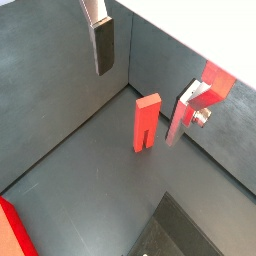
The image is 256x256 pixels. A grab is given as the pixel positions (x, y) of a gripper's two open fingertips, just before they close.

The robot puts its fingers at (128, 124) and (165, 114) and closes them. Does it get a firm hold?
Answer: Yes

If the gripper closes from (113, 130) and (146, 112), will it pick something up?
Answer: No

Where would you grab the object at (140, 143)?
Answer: [[127, 123], [165, 111]]

